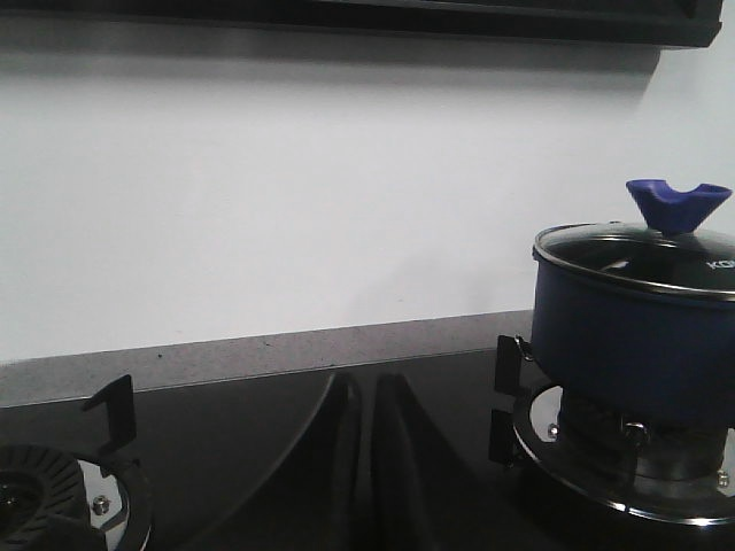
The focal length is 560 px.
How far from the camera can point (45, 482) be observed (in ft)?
1.051

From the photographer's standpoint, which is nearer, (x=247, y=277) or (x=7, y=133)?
(x=7, y=133)

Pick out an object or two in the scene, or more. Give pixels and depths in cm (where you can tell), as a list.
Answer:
- blue knob (678, 203): 34.9 cm
- glass lid (632, 247)
- pot (636, 332): 32.2 cm

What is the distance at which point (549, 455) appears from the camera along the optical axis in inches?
15.56

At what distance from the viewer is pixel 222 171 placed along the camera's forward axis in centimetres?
53.5

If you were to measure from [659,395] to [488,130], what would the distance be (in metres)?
0.359

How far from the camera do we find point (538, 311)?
393 millimetres

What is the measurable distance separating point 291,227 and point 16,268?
245 mm

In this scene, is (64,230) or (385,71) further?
(385,71)

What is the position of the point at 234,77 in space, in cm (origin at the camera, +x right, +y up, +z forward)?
(-12.1, 15.9, 51.5)

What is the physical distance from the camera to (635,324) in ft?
1.050

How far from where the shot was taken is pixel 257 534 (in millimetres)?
62

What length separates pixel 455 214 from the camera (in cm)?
62.7

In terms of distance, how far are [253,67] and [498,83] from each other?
256mm

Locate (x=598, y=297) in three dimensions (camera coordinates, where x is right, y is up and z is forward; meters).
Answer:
(0.134, -0.026, 0.331)

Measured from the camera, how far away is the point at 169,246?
21.26 inches

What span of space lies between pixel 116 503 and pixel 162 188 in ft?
0.918
